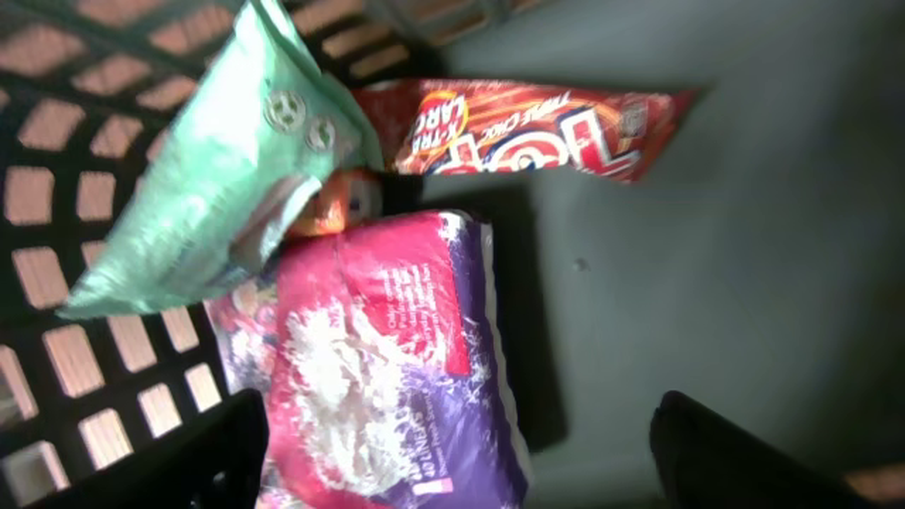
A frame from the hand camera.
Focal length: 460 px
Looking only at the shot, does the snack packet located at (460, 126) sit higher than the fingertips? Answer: Yep
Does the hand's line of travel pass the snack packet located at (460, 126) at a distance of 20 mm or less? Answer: Nope
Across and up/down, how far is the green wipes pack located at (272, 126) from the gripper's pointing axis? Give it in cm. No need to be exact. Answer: left: 6 and up: 4
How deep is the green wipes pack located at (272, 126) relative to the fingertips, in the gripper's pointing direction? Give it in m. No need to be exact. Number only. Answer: 0.09
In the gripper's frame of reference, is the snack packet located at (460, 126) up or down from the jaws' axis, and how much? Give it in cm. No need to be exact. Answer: up: 4
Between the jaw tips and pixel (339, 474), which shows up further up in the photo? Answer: The jaw tips
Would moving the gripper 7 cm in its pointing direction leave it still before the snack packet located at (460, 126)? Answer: Yep
